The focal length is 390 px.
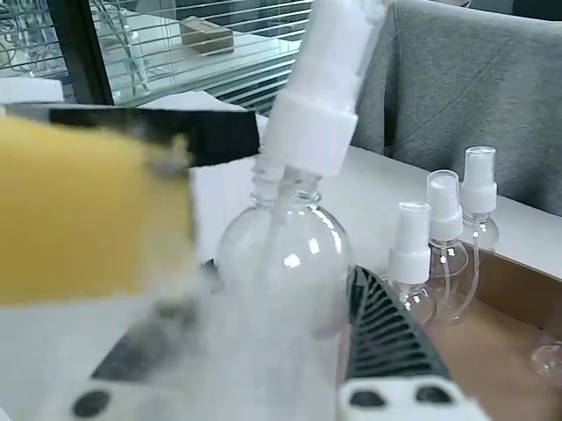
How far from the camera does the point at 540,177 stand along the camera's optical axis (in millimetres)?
463

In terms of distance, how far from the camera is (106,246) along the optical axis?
7.3 cm

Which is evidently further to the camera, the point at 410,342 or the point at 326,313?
the point at 326,313

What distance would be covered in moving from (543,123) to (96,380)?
0.489 meters

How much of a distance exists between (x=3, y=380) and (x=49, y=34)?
0.592 m

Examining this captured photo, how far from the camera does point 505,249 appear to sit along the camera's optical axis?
42.5 cm

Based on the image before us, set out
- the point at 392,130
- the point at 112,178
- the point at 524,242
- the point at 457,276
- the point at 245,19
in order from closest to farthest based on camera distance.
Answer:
1. the point at 112,178
2. the point at 457,276
3. the point at 524,242
4. the point at 392,130
5. the point at 245,19

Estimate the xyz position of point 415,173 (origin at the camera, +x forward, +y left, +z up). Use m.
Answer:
(0.562, -0.181, 0.053)

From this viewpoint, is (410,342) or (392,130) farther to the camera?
(392,130)

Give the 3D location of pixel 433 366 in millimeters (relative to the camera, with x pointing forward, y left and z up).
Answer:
(83, -30, -33)

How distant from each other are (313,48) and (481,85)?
16.70 inches

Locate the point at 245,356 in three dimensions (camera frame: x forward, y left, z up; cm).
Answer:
(12.0, 1.3, -4.4)

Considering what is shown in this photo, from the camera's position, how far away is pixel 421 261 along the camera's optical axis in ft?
0.715

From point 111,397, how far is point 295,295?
0.056 metres

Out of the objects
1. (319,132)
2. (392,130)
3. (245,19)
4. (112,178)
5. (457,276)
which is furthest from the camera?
(245,19)

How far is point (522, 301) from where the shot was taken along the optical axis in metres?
0.322

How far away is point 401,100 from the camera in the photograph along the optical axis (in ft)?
1.805

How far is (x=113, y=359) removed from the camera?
0.280 feet

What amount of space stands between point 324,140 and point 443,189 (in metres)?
0.161

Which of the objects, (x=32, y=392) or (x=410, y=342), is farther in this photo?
(x=32, y=392)

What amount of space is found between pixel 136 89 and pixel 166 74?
8.2cm

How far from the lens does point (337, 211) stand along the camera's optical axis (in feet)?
1.584

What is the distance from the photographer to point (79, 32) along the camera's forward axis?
62.7 cm
